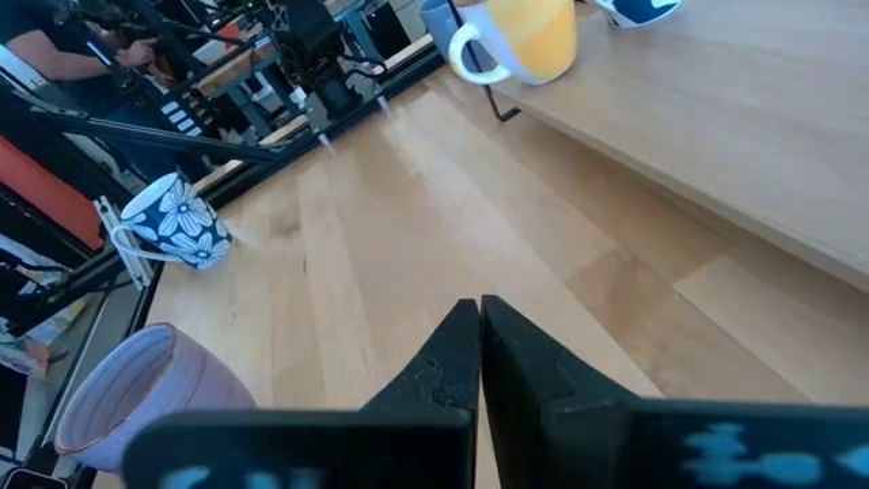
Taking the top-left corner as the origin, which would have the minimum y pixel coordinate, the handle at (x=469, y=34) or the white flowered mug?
the handle
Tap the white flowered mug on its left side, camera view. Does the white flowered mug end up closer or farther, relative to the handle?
closer
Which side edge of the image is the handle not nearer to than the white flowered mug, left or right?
left
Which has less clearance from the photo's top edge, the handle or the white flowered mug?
the handle
